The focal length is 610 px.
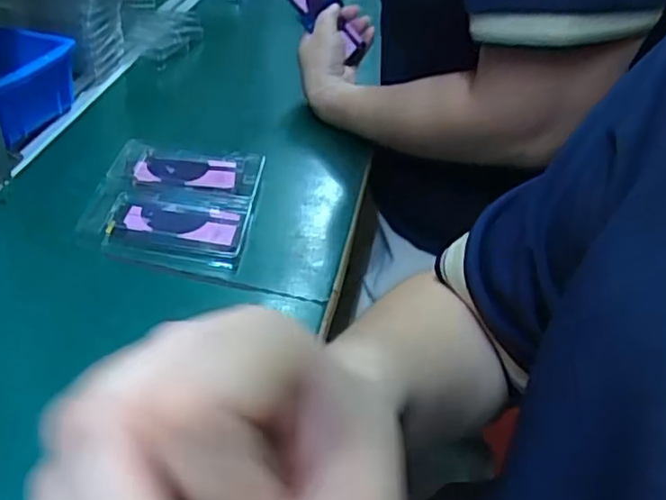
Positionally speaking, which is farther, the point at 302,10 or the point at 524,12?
the point at 302,10

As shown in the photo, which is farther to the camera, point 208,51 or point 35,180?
point 208,51

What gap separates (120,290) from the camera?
42.3 centimetres

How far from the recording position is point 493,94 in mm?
475

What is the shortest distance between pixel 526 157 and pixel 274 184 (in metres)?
0.202

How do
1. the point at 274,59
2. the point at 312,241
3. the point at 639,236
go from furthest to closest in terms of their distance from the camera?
1. the point at 274,59
2. the point at 312,241
3. the point at 639,236

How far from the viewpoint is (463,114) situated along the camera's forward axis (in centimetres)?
50.4

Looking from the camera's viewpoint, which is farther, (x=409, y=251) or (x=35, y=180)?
(x=409, y=251)

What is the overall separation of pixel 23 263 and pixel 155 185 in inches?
5.12

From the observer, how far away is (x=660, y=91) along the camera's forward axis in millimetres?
244

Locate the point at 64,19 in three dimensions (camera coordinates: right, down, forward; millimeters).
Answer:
(-277, -235, 617)

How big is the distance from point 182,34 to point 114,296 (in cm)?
43.9

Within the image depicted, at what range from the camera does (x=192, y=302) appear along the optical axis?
1.386 feet

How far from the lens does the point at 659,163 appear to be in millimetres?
230

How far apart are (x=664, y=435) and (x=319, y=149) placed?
468 millimetres

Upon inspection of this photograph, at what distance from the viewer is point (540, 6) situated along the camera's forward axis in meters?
0.436

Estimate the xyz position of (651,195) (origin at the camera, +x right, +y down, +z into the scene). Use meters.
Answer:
(0.100, -0.016, 0.230)

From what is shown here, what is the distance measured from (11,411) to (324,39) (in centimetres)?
49.3

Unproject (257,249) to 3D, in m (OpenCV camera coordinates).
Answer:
(-0.061, 0.000, 0.476)

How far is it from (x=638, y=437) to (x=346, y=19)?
57.4 cm

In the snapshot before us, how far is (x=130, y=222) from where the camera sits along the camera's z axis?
18.45 inches

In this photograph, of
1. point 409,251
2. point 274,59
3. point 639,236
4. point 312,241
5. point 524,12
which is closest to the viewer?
point 639,236

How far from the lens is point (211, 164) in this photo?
0.550m
